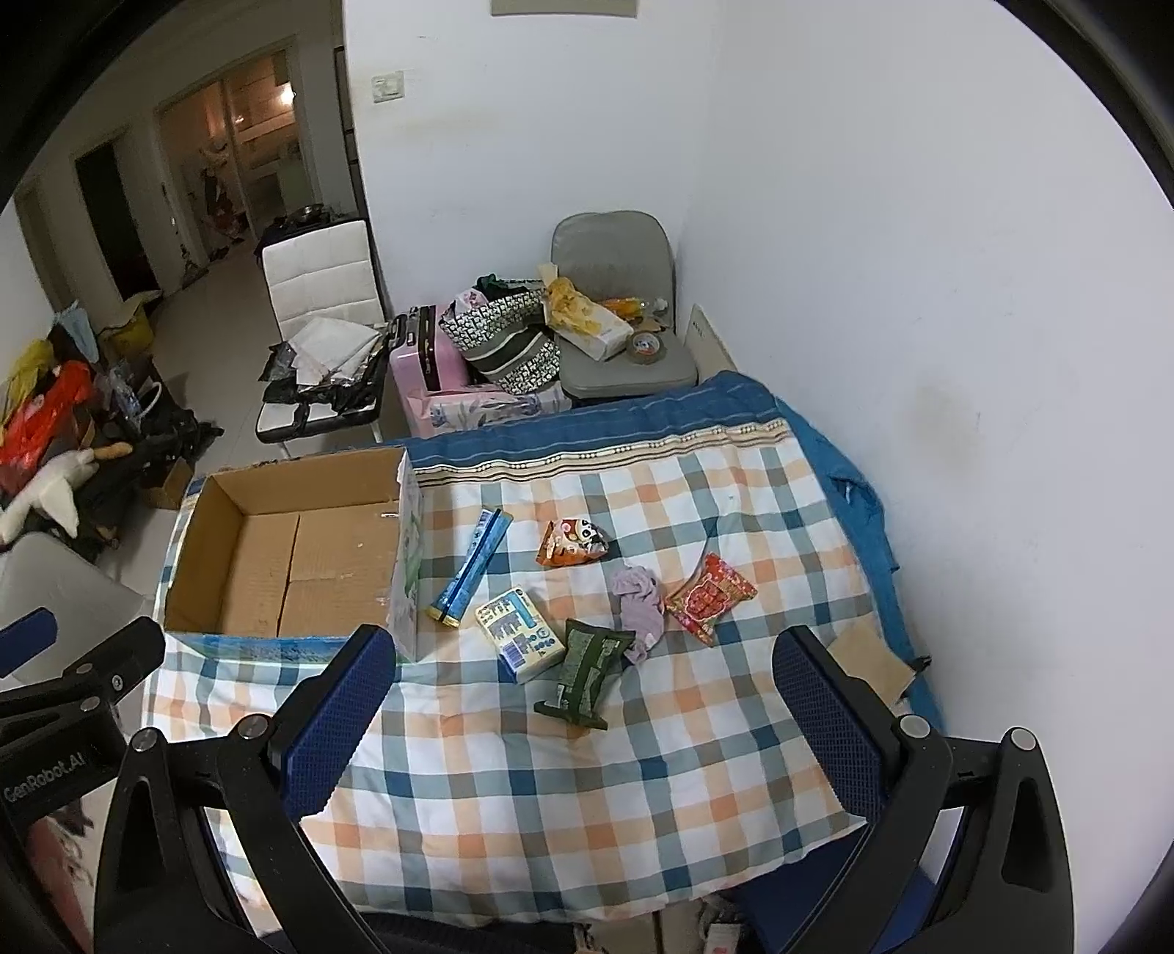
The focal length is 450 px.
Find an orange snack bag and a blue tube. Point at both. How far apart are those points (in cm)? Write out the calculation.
Orange snack bag: at (574, 541), depth: about 53.7 cm
Blue tube: at (470, 569), depth: about 53.2 cm
Difference in the image plane: about 13.1 cm
Depth difference = 53.7 - 53.2 = 0.5 cm
Total distance = sqrt(difference in the image plane^2 + depth difference^2) = sqrt(13.1^2 + 0.5^2) = 13.1 cm
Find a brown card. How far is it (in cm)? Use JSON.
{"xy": [870, 661], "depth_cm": 47.5}
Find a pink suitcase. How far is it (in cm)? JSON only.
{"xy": [423, 360], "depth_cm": 120.3}
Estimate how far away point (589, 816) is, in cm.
38.9
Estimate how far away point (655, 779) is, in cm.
41.7
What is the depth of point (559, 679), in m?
0.446
